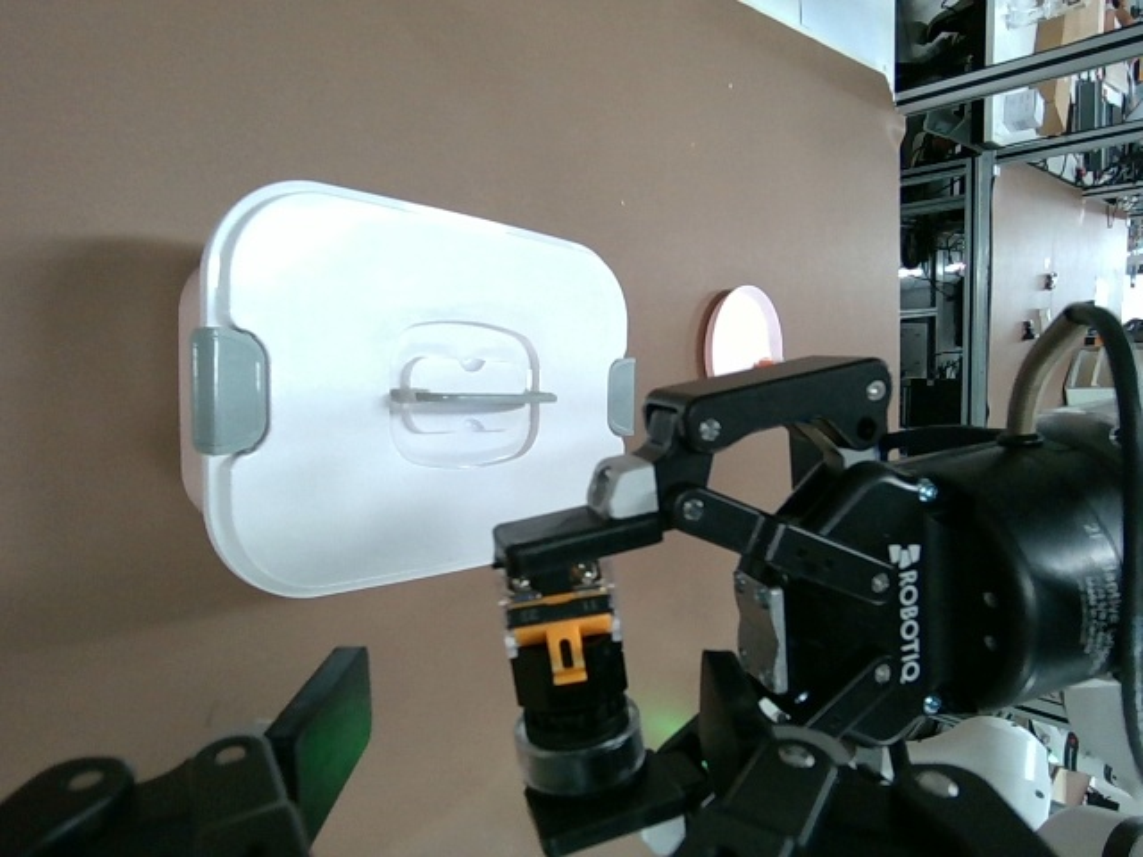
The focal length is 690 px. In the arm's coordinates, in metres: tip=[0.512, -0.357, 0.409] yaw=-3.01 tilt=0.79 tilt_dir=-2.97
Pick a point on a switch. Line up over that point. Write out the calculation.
Switch: at (567, 645)
Where the gripper would land: (533, 697)
Error right in the picture: about 0.002 m
Error up in the picture: about 0.014 m
Picture right, in the arm's axes = (cos(yaw), sin(yaw)) = (cos(-3.01), sin(-3.01)) = (-0.991, -0.131)
Picture up, in the arm's axes = (-sin(yaw), cos(yaw)) = (0.131, -0.991)
Move = error right * picture right + error up * picture up = 0.002 * (-0.991, -0.131) + 0.014 * (0.131, -0.991) = (0.000, -0.014) m
New position = tip + move = (0.512, -0.357) + (0.000, -0.014) = (0.512, -0.371) m
Length of the move = sqrt(0.000^2 + (-0.014)^2) = 0.014 m
Lined up already (within 0.02 m)? 0.014 < 0.02, so yes
